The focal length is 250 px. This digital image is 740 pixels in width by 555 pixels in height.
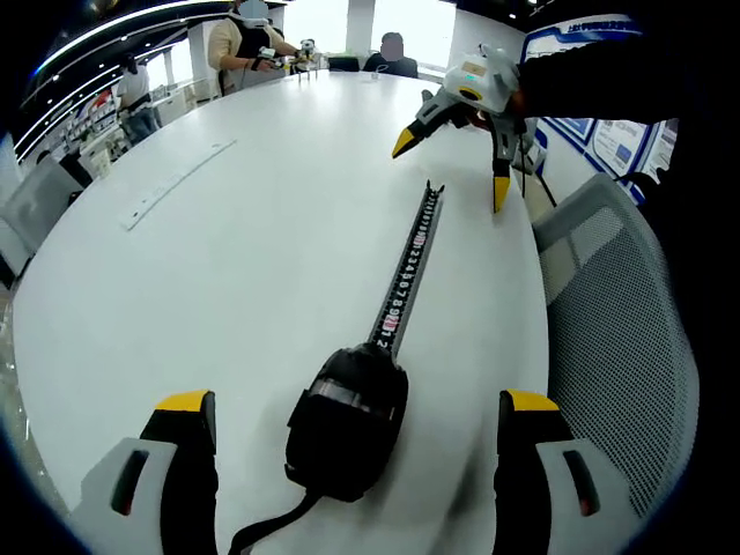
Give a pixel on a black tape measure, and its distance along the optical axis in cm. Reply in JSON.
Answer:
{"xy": [346, 421], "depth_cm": 8.3}

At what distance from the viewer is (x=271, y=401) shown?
0.158 m

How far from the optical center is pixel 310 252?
24.4cm

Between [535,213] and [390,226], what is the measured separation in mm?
2131

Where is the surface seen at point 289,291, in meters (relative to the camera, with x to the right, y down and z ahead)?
(-0.068, 0.010, 0.215)

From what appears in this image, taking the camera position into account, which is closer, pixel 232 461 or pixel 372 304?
pixel 232 461

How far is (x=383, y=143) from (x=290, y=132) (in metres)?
0.203

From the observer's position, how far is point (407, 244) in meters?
0.250

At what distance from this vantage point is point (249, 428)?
0.143m

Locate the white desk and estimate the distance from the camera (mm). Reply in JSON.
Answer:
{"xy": [232, 265], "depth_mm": 227}

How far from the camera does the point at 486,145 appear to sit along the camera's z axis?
516 millimetres

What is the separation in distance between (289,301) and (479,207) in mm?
291

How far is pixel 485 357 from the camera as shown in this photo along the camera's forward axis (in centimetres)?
19.3

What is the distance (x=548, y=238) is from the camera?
0.966 ft

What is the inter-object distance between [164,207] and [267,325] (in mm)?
294

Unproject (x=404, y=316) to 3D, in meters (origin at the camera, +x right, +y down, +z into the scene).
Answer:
(0.033, 0.030, 0.203)

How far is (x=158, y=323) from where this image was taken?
17.9 cm

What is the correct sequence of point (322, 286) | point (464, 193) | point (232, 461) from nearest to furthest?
point (232, 461) → point (322, 286) → point (464, 193)

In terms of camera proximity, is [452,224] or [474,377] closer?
[474,377]
